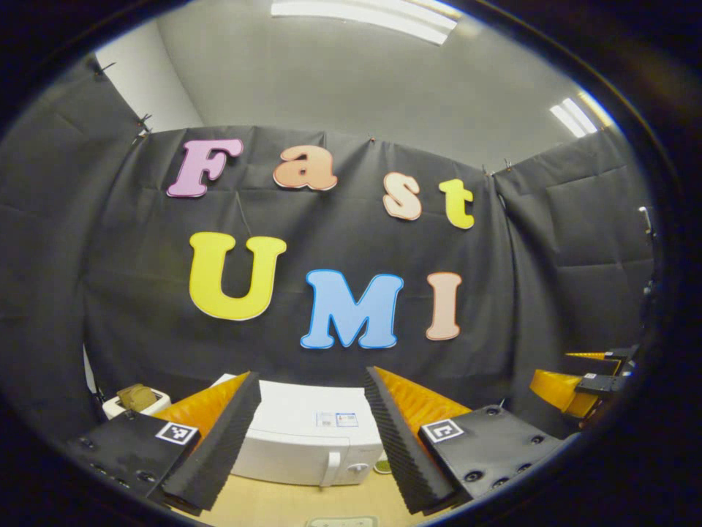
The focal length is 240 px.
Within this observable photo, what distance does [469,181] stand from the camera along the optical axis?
3.802ft

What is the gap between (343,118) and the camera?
2067 millimetres

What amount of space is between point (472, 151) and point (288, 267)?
2656 millimetres

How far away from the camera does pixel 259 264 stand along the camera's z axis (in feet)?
2.449

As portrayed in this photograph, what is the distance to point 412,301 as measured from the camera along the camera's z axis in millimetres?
884

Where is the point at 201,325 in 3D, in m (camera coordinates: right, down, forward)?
(-0.497, 0.240, 0.646)

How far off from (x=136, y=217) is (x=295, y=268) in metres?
0.708

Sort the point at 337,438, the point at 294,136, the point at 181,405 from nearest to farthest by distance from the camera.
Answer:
the point at 181,405
the point at 337,438
the point at 294,136

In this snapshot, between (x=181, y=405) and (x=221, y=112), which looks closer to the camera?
(x=181, y=405)

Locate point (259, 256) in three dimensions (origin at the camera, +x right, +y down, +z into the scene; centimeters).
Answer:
(-31.1, -2.8, 75.2)

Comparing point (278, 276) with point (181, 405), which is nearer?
point (181, 405)

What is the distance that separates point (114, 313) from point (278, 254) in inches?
28.25

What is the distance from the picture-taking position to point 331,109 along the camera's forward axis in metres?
1.966

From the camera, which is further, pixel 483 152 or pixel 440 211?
pixel 483 152

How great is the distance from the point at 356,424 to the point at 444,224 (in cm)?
95.4

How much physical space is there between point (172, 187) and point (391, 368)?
47.63 inches

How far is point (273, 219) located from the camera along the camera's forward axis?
2.649 ft

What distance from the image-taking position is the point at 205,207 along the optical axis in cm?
74.4

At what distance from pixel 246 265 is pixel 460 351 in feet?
3.047

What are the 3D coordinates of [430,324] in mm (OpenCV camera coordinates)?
(324, 269, 869)

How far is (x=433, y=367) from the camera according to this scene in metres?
0.817

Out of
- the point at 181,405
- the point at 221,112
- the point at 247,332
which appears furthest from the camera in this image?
the point at 221,112

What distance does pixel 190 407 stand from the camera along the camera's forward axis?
0.251 feet
